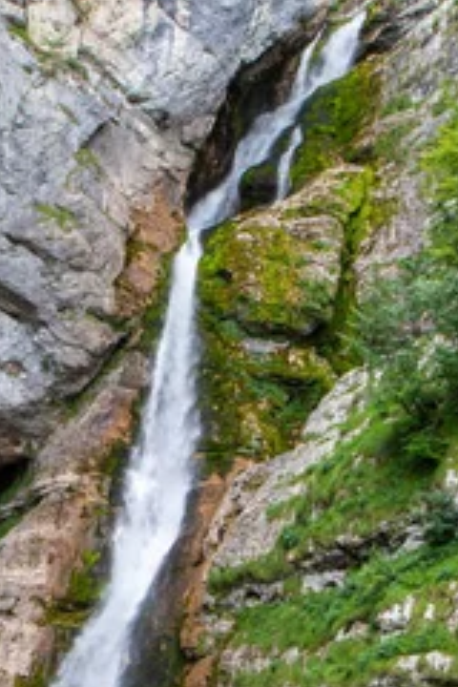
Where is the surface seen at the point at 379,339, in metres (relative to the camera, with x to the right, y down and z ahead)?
(2.83, -0.04, 20.96)

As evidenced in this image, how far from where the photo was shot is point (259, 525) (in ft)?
73.0

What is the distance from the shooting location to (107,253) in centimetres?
3032

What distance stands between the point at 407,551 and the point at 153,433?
10.8 m

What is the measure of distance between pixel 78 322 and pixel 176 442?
4.55 m

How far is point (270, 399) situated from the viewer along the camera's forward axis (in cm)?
2715

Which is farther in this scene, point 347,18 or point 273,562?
point 347,18

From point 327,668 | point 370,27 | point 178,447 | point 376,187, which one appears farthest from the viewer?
point 370,27

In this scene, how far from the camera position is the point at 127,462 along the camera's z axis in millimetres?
26890

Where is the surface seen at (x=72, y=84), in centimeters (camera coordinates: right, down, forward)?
(-441, -720, 3104)

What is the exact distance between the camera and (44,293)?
28.5 m

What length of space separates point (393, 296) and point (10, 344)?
1110 cm

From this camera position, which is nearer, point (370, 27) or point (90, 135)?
point (90, 135)

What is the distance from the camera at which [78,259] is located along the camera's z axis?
29.3m

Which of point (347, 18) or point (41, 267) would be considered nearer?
point (41, 267)

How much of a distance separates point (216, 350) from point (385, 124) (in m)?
10.6

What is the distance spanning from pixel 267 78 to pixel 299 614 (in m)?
23.8

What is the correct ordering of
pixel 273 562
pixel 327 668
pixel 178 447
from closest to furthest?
pixel 327 668 < pixel 273 562 < pixel 178 447

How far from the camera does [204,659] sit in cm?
2078

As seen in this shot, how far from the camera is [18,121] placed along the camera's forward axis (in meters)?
28.7

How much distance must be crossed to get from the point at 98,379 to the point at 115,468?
339 centimetres

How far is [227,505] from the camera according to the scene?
24.0 m

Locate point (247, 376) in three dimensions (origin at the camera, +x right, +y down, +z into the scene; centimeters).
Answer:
(45, 87, 2760)
